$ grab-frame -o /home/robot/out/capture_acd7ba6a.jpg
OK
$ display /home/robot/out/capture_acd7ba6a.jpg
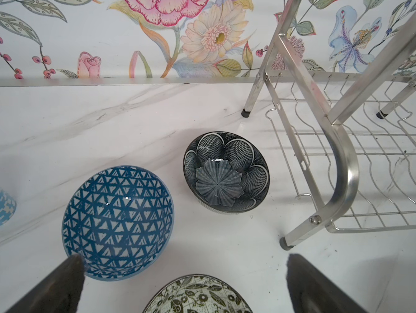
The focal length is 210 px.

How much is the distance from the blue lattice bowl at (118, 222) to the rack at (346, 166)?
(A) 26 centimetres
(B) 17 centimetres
(A)
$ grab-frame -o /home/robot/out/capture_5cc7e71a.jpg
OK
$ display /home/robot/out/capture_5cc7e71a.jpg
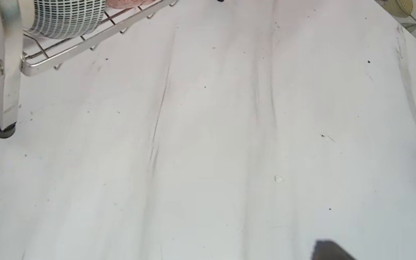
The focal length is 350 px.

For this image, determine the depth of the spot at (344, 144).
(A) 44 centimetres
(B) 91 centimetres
(A)
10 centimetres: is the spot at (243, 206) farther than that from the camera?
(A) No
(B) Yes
(B)
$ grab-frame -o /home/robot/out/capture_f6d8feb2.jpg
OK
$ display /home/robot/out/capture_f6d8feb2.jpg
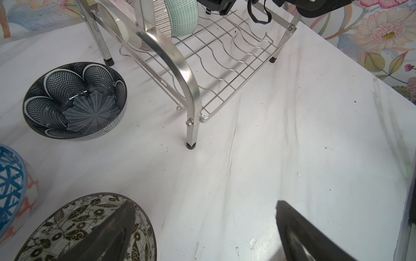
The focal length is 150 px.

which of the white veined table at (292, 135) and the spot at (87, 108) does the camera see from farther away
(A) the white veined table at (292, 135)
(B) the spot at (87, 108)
(A)
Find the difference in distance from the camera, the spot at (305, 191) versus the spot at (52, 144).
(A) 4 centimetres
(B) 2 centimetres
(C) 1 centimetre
(A)
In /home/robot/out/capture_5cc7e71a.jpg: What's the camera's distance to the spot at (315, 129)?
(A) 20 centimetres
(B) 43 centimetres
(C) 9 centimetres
(B)
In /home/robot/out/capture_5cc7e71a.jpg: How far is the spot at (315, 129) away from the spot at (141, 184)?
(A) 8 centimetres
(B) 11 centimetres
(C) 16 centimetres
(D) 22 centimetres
(D)
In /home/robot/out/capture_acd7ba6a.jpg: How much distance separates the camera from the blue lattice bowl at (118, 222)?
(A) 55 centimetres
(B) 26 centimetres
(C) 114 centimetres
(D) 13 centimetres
(B)
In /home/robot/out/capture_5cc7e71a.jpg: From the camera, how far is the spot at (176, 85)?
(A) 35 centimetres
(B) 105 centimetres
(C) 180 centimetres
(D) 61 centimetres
(A)
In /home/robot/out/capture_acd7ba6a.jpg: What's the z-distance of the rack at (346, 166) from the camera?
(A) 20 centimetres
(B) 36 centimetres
(A)
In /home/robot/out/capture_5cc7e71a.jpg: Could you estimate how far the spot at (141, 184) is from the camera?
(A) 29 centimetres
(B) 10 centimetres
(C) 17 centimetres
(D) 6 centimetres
(A)
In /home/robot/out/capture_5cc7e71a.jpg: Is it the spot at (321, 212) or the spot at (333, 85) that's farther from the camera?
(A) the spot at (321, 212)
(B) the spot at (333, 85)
(B)
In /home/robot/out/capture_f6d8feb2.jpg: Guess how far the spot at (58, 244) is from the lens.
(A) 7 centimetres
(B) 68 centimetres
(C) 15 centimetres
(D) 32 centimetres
(C)
